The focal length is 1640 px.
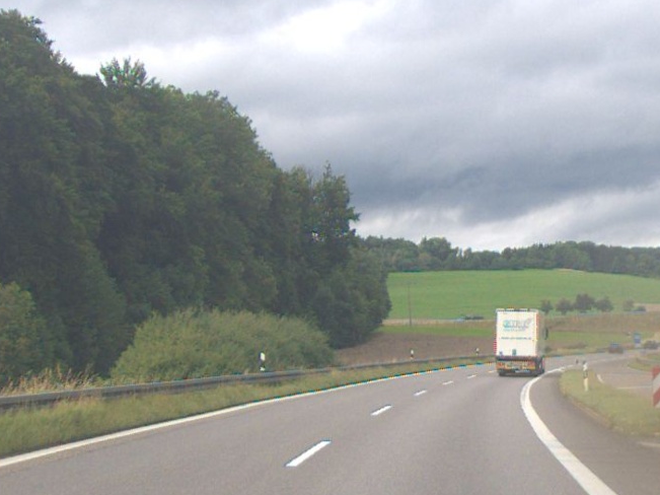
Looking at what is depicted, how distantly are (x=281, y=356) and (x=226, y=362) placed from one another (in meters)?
6.37

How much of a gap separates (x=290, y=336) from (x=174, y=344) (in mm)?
16217

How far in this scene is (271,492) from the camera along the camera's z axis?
18.1m

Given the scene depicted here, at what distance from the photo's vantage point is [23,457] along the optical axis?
77.0 feet

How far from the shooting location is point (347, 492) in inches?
704

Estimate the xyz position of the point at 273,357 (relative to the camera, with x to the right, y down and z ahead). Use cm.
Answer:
(-216, 401, 6255)

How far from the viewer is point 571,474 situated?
2079 cm

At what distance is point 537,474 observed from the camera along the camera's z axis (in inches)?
818

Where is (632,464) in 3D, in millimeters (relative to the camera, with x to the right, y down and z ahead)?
(4256, 2901, 22743)

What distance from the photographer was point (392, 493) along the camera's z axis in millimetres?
18028

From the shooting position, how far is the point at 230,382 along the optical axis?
157 ft

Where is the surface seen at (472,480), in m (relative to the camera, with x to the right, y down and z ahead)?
(1.76, 2.72, 19.95)

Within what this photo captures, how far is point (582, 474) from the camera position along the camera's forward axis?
67.9 feet

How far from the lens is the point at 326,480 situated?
65.1ft

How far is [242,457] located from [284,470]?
2194 millimetres
